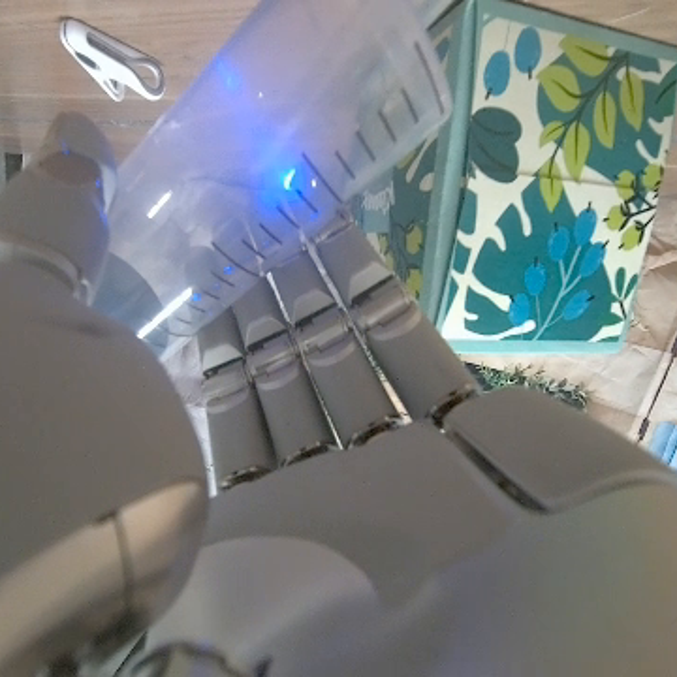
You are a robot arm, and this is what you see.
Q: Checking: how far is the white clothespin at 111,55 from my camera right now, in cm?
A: approx. 23.4 centimeters
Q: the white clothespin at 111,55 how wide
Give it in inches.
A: approx. 1.0 inches
